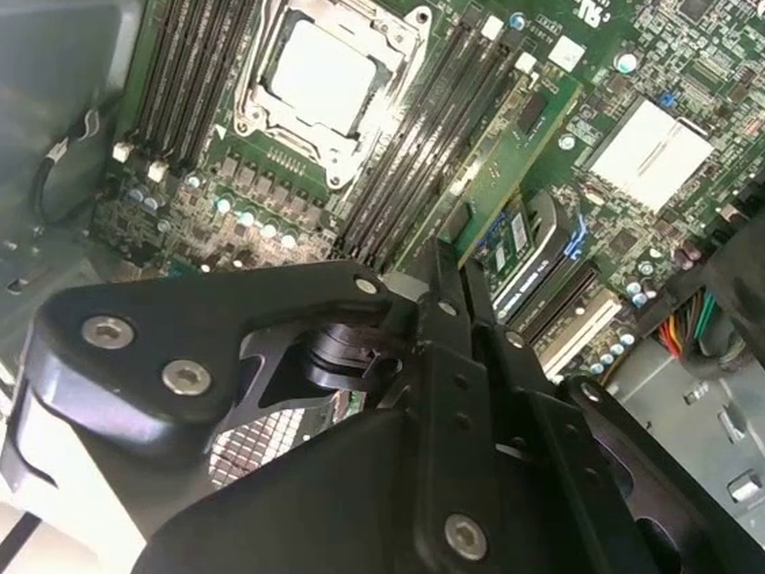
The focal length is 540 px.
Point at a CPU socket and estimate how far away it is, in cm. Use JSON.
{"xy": [333, 63], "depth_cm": 25.8}
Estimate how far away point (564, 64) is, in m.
0.256
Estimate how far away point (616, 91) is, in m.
0.256
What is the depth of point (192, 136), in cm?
28.9
